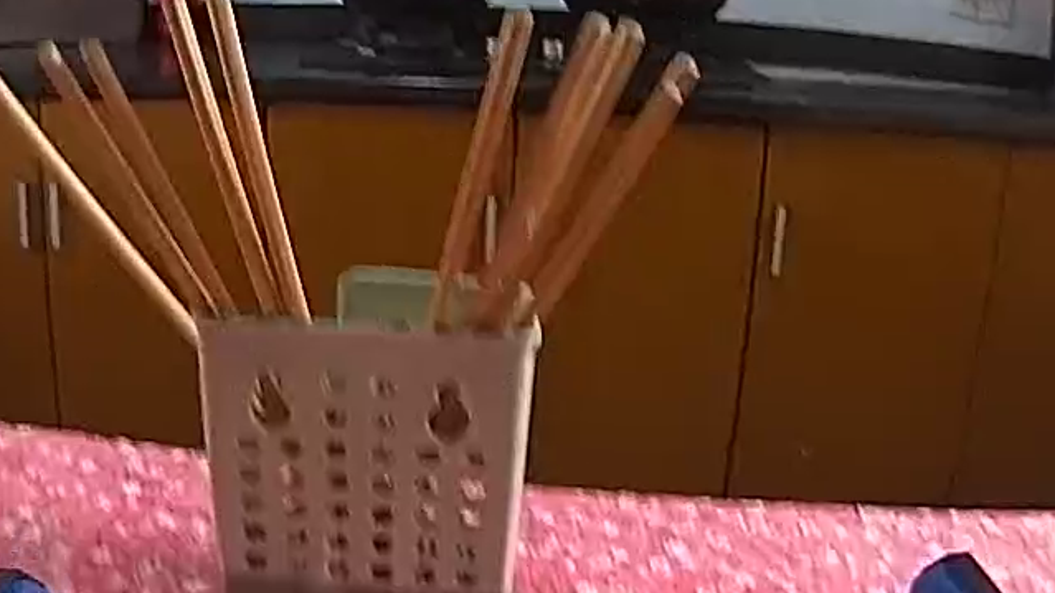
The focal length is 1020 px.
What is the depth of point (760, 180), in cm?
148.3
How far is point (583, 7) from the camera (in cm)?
167.5
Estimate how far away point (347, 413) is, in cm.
38.4
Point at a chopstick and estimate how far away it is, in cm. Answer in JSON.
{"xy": [160, 298], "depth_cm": 39.0}
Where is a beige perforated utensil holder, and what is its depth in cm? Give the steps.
Location: (364, 455)
Opposite edges: (211, 475), (520, 483)
Apparent size = √((520 - 211)² + (483 - 475)²) = 309 px
Real size ≈ 12.4 cm
Distance = focal length · real size / apparent size = 1020 · 12.4 / 309 = 40.9 cm
